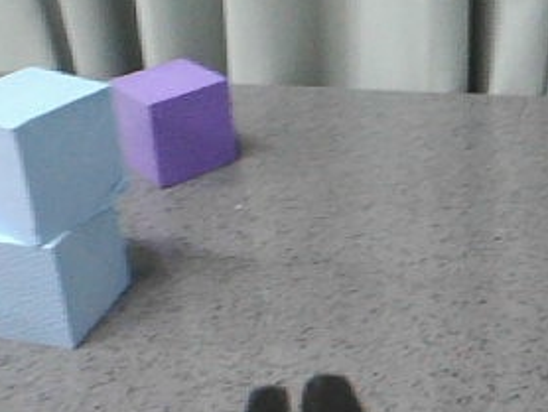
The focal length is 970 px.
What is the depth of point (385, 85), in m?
0.771
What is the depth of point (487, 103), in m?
0.714
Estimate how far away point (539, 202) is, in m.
0.580
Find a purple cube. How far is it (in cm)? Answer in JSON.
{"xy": [172, 109], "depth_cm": 61.6}
